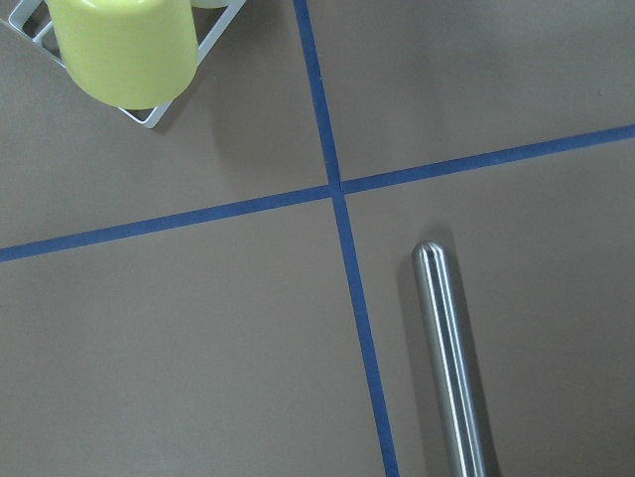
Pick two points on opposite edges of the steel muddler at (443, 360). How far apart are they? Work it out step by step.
Real size ≈ 2.3 cm
Endpoints: (432, 363), (464, 357)
Apparent size = √((464 - 432)² + (363 - 357)²) = 33 px
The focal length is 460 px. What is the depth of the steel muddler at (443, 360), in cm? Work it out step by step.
Distance = focal length · real size / apparent size = 460 · 2.3 / 33 = 32.1 cm
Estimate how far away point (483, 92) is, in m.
0.342
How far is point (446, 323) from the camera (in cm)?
32.6
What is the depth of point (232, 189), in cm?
34.5
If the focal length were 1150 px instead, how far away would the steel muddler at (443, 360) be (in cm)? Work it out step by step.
Distance = focal length · real size / apparent size = 1150 · 2.3 / 33 = 80.2 cm
